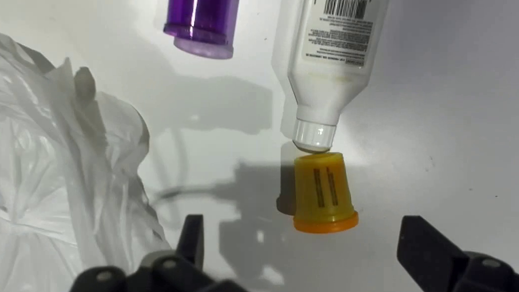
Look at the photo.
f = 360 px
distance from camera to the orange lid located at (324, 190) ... 11 in
